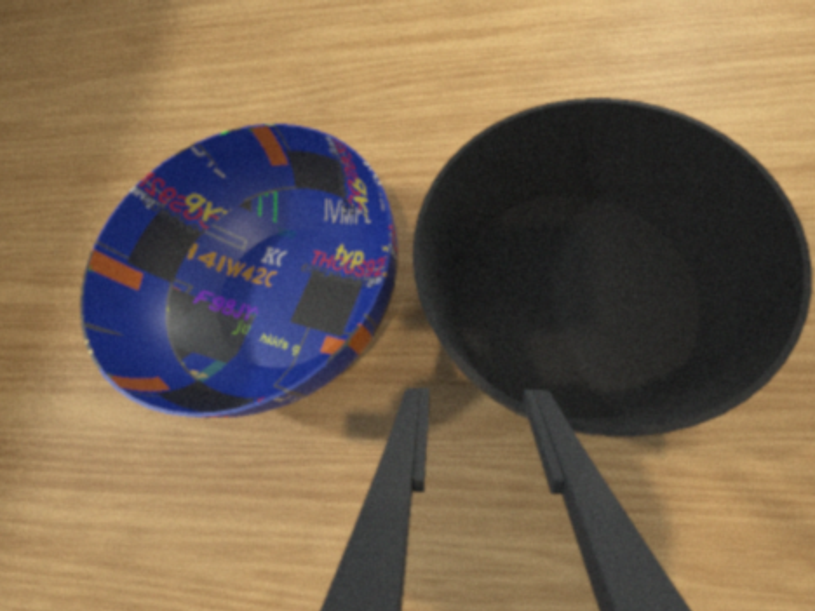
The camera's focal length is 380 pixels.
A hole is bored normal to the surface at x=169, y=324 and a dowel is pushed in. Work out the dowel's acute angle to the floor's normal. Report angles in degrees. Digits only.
49
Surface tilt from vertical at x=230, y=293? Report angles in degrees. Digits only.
89
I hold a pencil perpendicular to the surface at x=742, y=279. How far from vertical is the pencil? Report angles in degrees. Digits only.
82
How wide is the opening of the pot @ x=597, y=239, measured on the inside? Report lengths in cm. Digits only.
15.1
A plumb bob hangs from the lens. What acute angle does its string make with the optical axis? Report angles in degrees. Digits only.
24
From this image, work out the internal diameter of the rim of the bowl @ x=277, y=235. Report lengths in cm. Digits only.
15.7
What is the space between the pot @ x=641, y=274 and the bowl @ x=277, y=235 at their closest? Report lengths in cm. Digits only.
1.2
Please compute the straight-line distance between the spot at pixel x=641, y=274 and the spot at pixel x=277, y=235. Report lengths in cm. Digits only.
22.8
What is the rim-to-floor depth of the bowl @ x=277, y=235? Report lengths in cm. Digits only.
5.6
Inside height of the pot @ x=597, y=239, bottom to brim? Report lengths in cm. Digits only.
6.2
